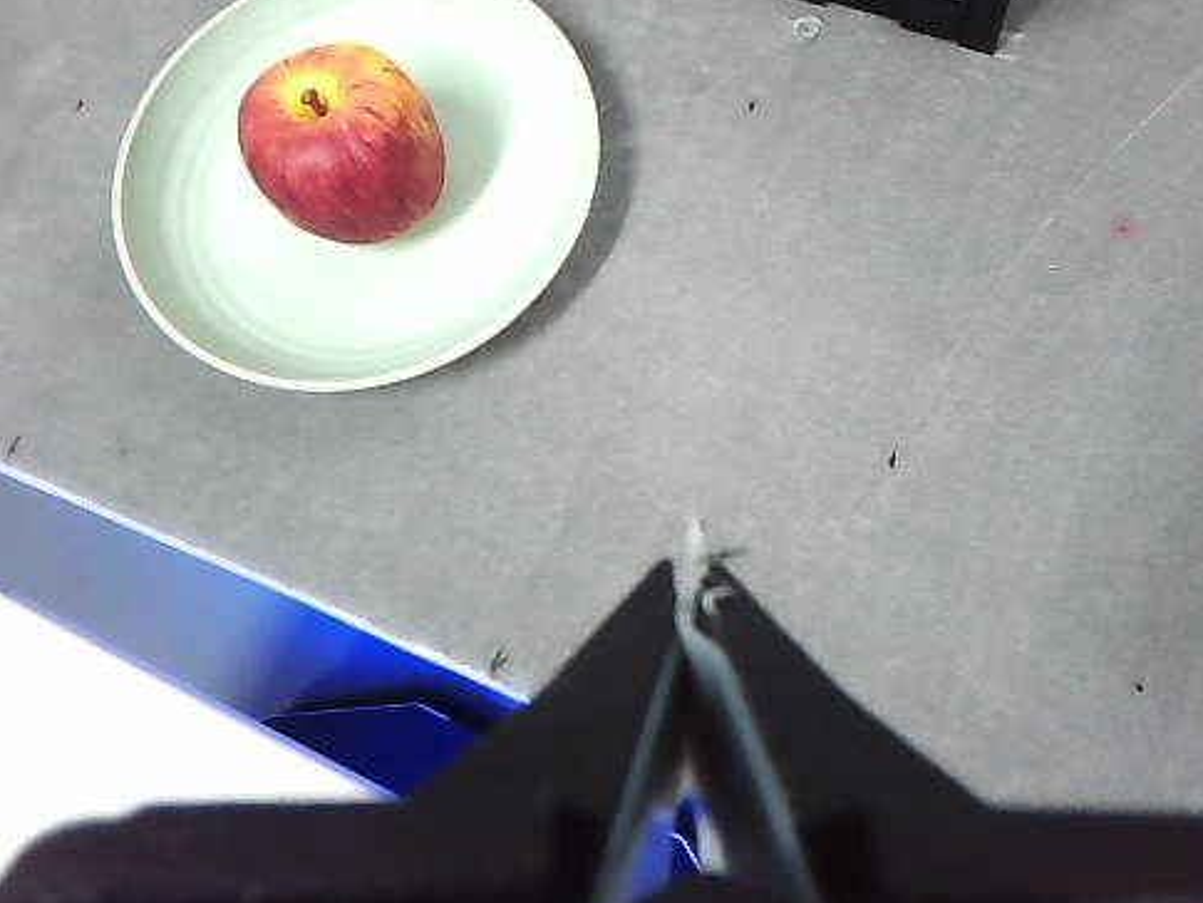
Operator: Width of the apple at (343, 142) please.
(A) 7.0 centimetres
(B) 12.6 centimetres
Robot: A
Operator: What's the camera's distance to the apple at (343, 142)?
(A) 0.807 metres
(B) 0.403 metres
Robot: B
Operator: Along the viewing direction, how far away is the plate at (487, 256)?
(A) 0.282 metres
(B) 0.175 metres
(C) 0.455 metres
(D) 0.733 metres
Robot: C
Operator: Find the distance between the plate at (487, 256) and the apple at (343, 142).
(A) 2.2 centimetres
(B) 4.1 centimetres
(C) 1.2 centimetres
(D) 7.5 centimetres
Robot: D
